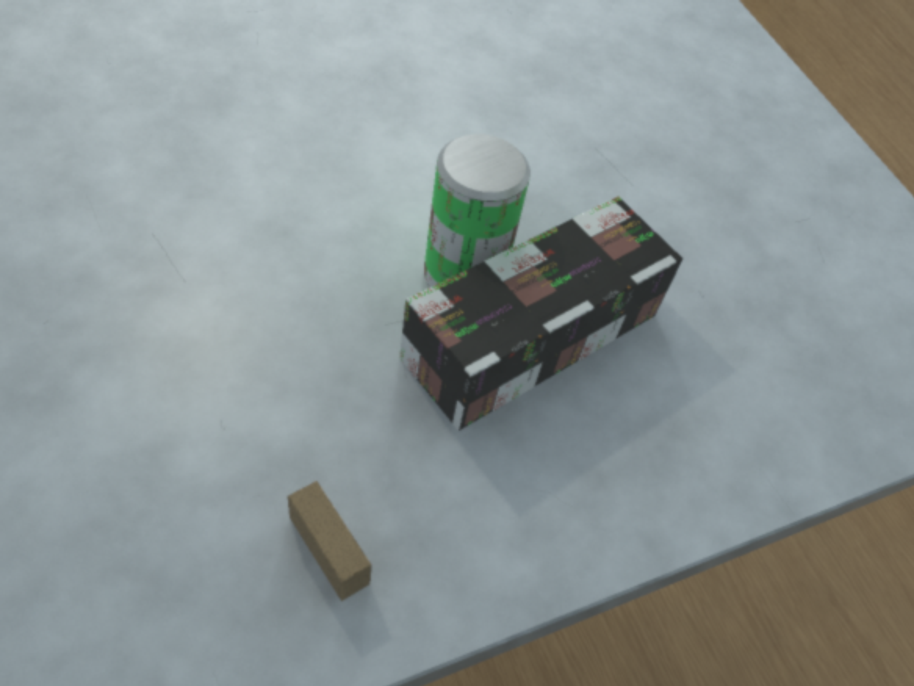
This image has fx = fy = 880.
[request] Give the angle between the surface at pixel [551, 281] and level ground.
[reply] 0°
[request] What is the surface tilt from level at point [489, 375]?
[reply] 89°
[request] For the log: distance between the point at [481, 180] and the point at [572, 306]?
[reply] 10.7 cm
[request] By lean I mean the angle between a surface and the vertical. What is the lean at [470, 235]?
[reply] 0°
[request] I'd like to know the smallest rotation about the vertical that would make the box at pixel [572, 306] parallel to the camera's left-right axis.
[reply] 36°
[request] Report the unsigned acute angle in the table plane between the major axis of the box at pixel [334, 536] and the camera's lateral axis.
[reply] 56°
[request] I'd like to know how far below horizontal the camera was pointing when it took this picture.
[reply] 53°
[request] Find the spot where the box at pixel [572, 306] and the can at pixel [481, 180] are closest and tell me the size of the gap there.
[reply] 0.7 cm
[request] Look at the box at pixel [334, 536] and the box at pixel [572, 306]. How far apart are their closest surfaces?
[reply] 11.1 cm
